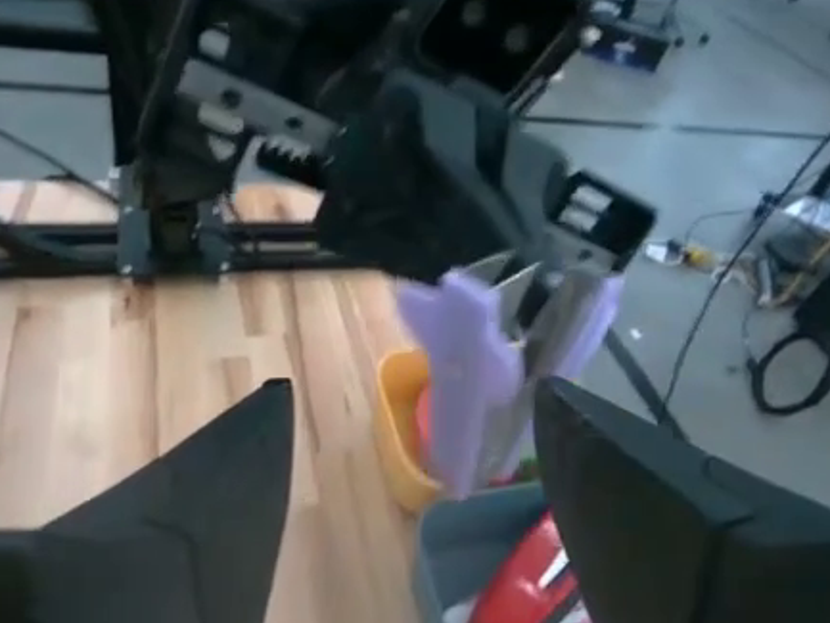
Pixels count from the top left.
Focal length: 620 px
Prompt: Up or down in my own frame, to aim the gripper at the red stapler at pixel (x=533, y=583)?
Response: down

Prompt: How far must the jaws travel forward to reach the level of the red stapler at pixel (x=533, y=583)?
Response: ~25.8 centimeters

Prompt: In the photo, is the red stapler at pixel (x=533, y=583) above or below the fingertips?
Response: below

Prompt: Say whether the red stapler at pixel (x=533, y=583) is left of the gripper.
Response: nope

